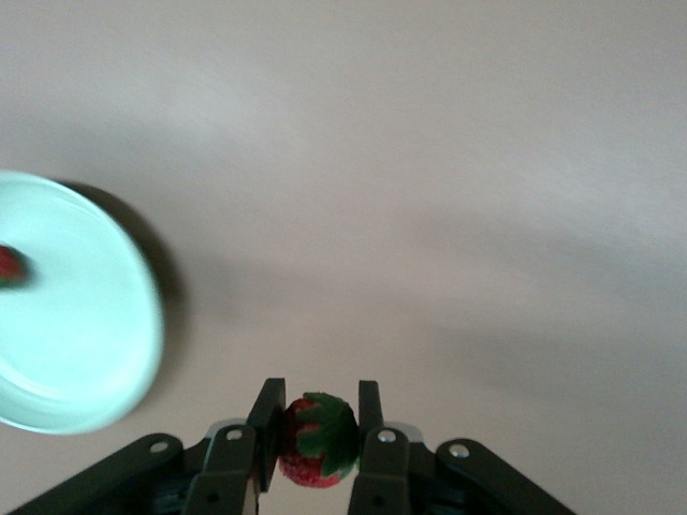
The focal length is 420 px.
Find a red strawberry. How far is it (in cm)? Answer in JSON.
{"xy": [13, 273], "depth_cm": 31.2}
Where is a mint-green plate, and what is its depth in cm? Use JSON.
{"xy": [82, 326], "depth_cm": 31.7}
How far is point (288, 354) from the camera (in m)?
0.313
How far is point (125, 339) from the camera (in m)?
0.311
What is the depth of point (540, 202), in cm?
27.4
